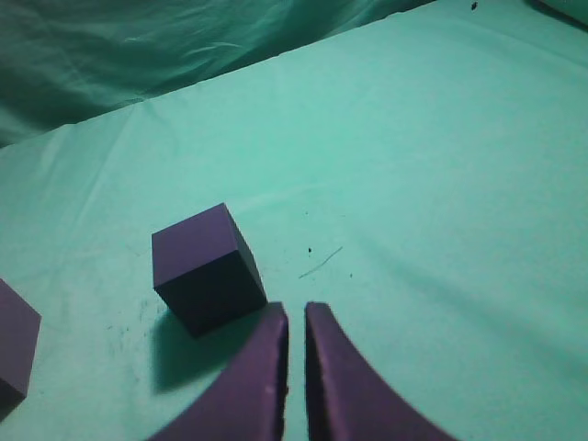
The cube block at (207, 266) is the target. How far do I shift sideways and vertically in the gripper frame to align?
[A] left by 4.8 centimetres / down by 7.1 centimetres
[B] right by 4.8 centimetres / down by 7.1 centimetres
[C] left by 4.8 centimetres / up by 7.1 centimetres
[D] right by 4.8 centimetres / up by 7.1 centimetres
A
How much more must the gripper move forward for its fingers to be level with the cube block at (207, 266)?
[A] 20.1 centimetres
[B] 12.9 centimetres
B
